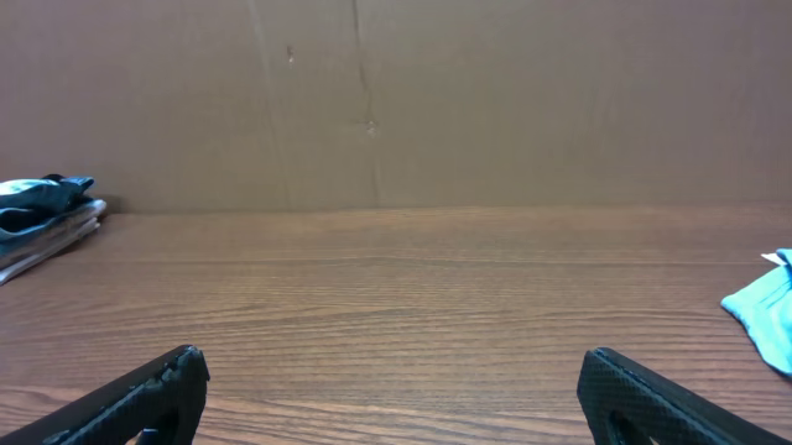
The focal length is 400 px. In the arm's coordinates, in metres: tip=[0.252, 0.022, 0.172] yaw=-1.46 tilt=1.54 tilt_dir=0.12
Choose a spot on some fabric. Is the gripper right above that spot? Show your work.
Fabric: pixel (760, 304)
Going straight down, the gripper lands: below the picture
Offset right in the picture ≈ 0.322 m
Offset up in the picture ≈ 0.227 m
Picture right, in the arm's axes = (cos(yaw), sin(yaw)) = (cos(-1.46), sin(-1.46)) = (0.111, -0.994)
Picture up, in the arm's axes = (-sin(yaw), cos(yaw)) = (0.994, 0.111)
Move = offset right × picture right + offset up × picture up = 0.322 × (0.111, -0.994) + 0.227 × (0.994, 0.111) = (0.261, -0.295) m
Goal = tip + move = (0.252, 0.022) + (0.261, -0.295) = (0.513, -0.273) m
Length of the move = √(0.261² + (-0.295)²) = 0.394 m
Lined up (within 0.02 m)? 0.394 ≥ 0.02, so no
